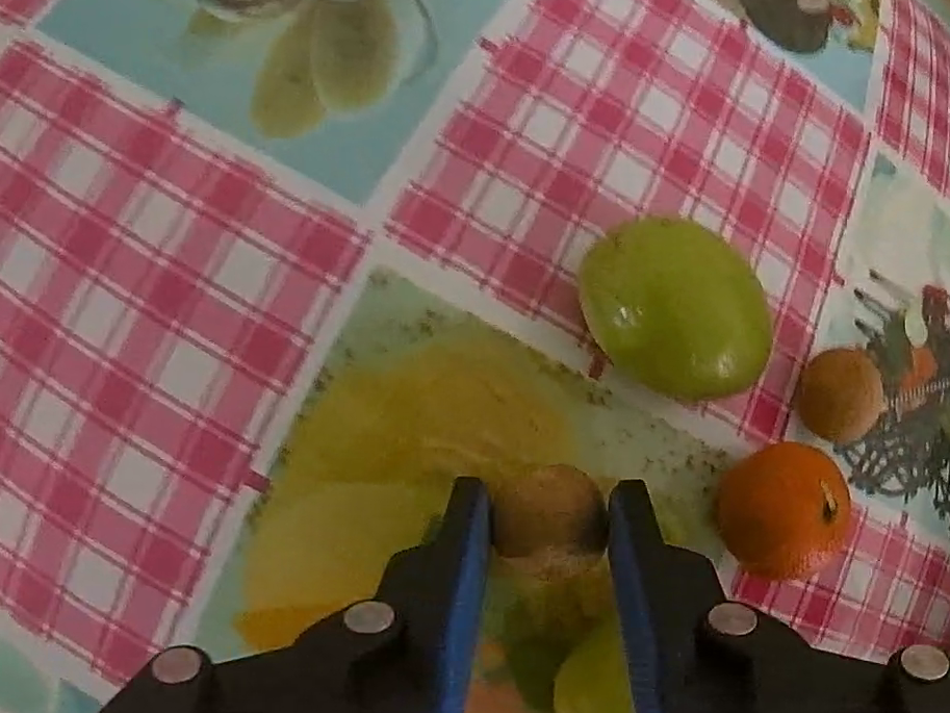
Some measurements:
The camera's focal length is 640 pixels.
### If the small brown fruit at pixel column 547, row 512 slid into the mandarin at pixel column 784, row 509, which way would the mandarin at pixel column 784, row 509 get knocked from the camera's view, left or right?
Right

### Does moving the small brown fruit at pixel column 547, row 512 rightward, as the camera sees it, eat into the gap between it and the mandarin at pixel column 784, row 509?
Yes

